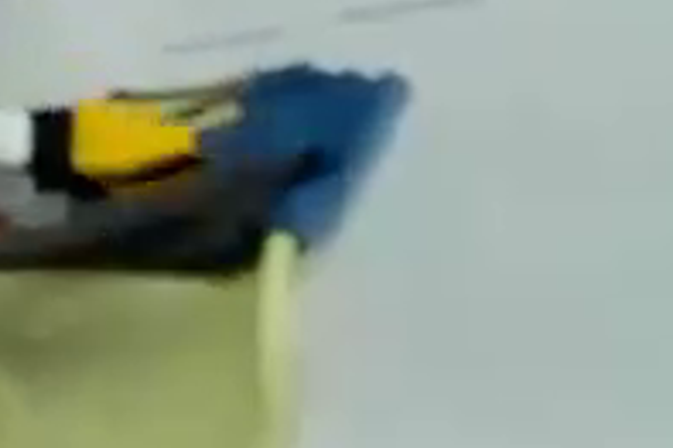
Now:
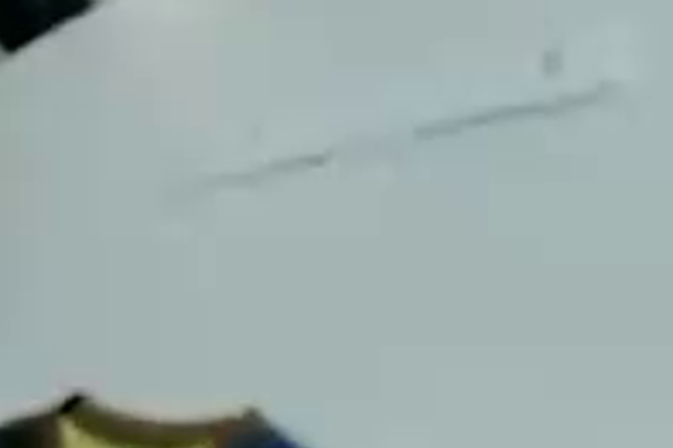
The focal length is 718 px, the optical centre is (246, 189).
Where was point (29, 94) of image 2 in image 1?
[0, 8]
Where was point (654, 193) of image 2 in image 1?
[499, 38]
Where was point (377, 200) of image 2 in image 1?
[311, 48]
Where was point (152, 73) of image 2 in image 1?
out of view
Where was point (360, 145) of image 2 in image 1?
[300, 25]
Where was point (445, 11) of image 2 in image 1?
out of view
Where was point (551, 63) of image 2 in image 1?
out of view
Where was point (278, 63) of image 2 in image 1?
out of view
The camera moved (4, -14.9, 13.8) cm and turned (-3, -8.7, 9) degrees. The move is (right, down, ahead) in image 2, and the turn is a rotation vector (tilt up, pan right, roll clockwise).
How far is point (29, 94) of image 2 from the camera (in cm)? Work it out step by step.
In image 1: (0, 8)
Lens distortion: too large to triangulate
Depth by eye ≈ 103.2 cm
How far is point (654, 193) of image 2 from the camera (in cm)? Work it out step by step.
In image 1: (499, 38)
Lens distortion: too large to triangulate
Depth by eye ≈ 25.9 cm
